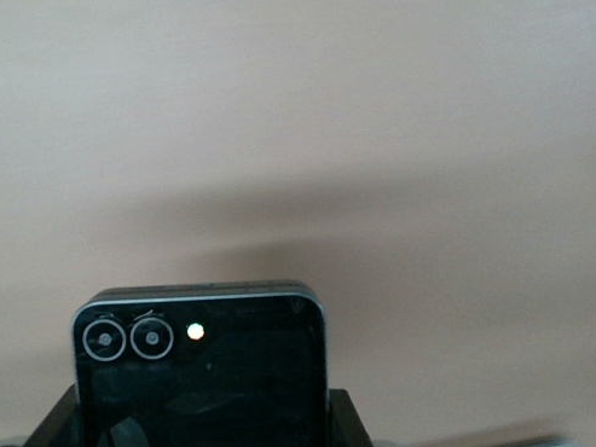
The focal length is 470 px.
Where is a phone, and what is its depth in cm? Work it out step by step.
Pixel: (203, 388)
Endpoints: (80, 405), (328, 395)
Span in the image = sqrt((328 - 80)^2 + (405 - 395)^2) = 248 px
True span ≈ 7.4 cm
Distance = focal length * true span / span in the image = 470 * 7.4 / 248 = 14.0 cm
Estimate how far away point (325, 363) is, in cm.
14.1
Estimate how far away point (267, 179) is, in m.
0.296
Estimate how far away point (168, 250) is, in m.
0.301
